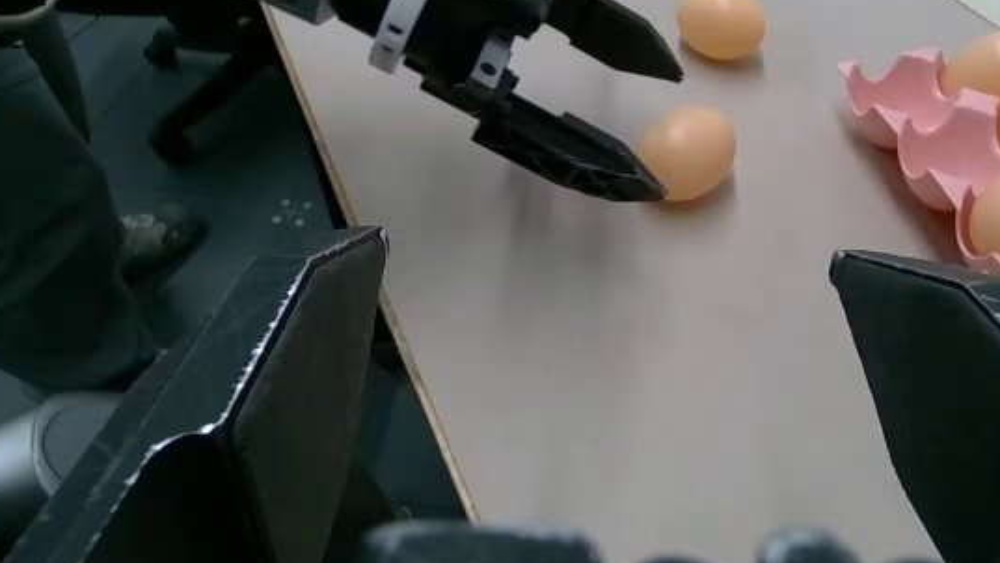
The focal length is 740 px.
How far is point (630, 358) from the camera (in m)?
0.270
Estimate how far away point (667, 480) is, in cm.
23.9
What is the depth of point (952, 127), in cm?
32.8
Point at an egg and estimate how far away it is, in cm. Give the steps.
Location: (688, 150)
Endpoints: (668, 114), (716, 187)
Apparent size = √((716 − 668)² + (187 − 114)²) = 87 px
Real size ≈ 3.7 cm
Distance = focal length × real size / apparent size = 740 × 3.7 / 87 = 31.5 cm
